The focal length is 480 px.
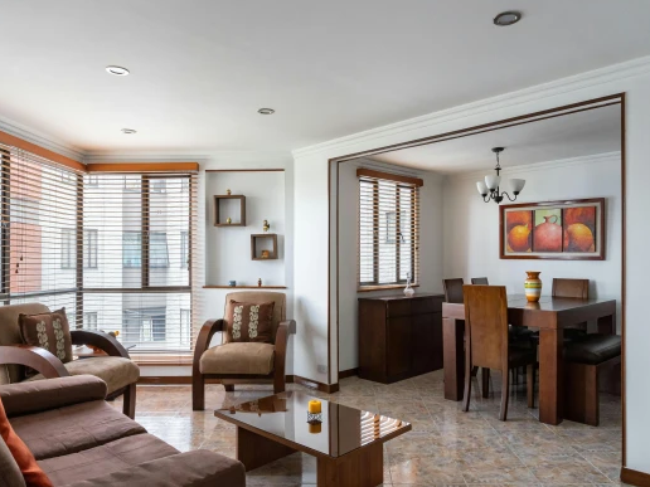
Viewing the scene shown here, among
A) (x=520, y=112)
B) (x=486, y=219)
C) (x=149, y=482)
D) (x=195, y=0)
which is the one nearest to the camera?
(x=149, y=482)

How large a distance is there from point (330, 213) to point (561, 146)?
7.80 ft

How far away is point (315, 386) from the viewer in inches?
189

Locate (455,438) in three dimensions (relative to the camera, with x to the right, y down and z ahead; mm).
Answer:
(930, 1394, 3340)

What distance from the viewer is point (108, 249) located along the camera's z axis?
5135 millimetres

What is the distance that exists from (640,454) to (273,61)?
3.01 m

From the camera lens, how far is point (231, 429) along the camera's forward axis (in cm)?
359

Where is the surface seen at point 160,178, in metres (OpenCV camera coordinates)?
(-1.74, -0.69, 5.29)

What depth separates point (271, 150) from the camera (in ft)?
16.8

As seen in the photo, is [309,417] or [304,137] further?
[304,137]

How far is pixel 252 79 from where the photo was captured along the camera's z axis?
10.2 feet

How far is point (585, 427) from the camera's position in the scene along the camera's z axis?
355 cm

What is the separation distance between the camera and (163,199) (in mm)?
5265

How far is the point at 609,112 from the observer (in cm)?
363

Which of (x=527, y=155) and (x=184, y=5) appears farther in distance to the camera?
(x=527, y=155)

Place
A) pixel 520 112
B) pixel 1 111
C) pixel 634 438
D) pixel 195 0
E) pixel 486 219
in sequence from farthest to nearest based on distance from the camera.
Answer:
pixel 486 219, pixel 1 111, pixel 520 112, pixel 634 438, pixel 195 0

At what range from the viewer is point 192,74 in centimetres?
305

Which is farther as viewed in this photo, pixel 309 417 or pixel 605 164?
pixel 605 164

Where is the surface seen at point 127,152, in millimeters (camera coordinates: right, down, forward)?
(-2039, -929, 5190)

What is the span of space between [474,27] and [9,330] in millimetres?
3634

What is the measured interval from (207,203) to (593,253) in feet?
13.7

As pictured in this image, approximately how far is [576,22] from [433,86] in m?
0.99

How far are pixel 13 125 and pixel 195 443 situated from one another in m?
3.00
